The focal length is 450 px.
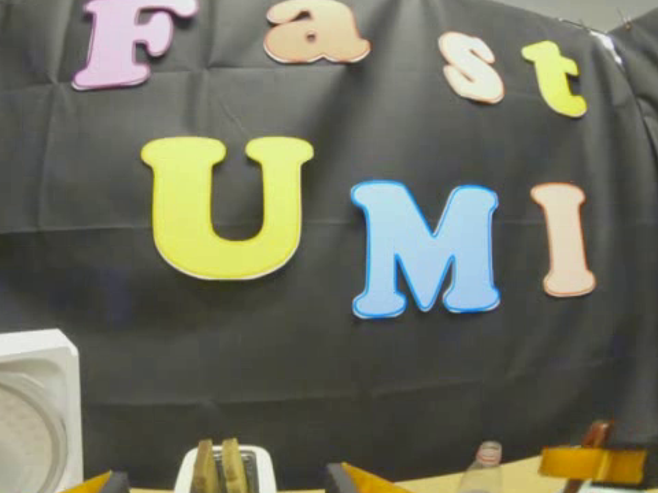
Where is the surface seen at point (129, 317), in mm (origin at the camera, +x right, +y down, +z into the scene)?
(-401, 161, 806)

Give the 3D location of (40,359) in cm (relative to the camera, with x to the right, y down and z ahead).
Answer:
(-25.0, 11.1, 31.0)

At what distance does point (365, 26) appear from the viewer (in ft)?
3.245

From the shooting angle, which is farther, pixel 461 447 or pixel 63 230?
pixel 461 447

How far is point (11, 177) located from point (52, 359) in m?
0.697

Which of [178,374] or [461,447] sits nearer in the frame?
[178,374]

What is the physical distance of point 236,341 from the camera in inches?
33.68

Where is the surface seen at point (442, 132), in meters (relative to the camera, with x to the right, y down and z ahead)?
(0.279, -0.308, 0.993)

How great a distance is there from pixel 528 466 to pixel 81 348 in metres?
1.048

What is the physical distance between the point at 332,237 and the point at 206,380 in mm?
429

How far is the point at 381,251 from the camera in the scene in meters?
0.933

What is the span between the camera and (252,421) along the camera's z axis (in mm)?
850

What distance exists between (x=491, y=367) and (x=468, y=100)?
0.728 meters

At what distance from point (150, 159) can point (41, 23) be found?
0.589m

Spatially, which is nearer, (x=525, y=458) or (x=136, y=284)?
(x=136, y=284)

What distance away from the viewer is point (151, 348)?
0.812 metres

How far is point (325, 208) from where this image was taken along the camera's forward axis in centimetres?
92.4

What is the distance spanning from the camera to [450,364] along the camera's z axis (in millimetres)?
942

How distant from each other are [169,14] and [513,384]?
1.340 meters

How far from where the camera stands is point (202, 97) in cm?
89.9

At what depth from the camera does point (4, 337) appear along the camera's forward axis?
0.298m
